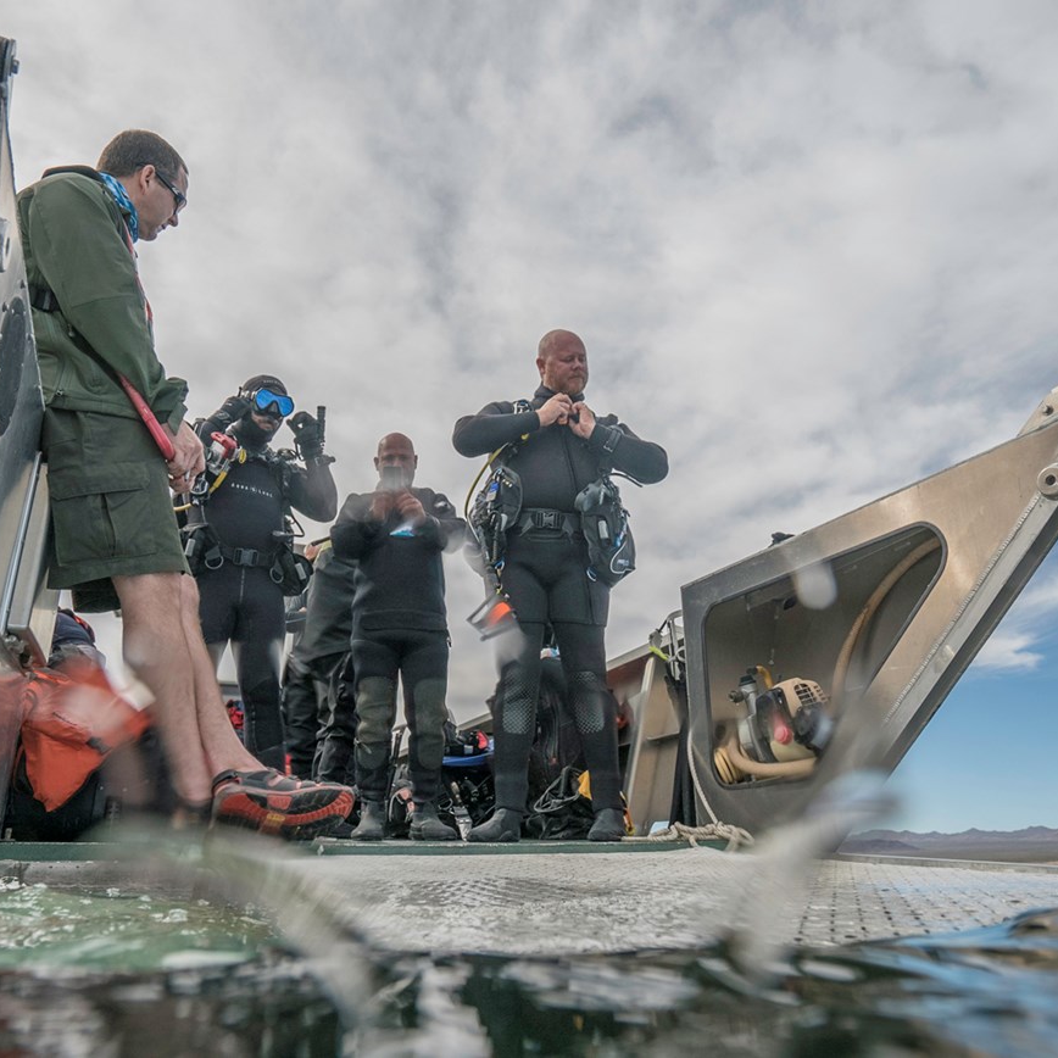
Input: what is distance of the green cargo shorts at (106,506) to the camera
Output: 223.9 cm or so.
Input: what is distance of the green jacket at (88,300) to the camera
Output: 224.9 cm or so.
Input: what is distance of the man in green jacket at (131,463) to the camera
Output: 226.4 cm or so.
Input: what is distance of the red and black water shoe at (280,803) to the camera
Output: 209.2 cm or so.
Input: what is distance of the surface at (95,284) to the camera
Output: 225.1 cm or so.
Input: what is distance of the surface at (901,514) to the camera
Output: 329.5 cm or so.
